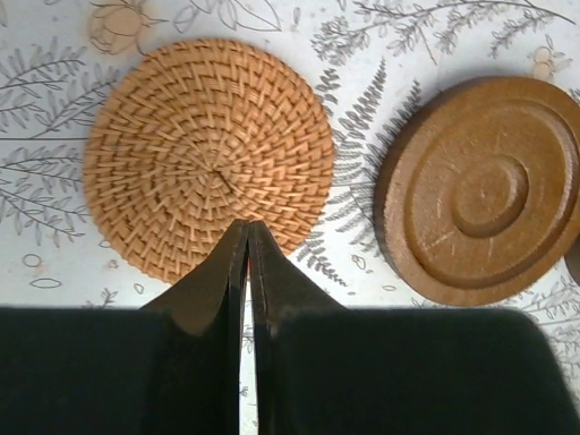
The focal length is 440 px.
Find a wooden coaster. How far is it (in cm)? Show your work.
Pixel: (485, 186)
Edge pixels: (400, 274), (573, 101)
Size in pixels = sqrt((573 - 400)^2 + (274 - 101)^2) = 245 px
True size ≈ 10.7 cm
Distance from the camera = focal length * true size / size in pixels = 440 * 10.7 / 245 = 19.2 cm
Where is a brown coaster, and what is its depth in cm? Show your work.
Pixel: (213, 135)
Edge pixels: (84, 186), (327, 123)
Size in pixels = sqrt((327 - 84)^2 + (186 - 123)^2) = 251 px
True size ≈ 9.6 cm
Distance from the camera = focal length * true size / size in pixels = 440 * 9.6 / 251 = 16.8 cm
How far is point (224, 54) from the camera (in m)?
0.159
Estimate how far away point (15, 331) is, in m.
0.034
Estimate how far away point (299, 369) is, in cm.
3.4
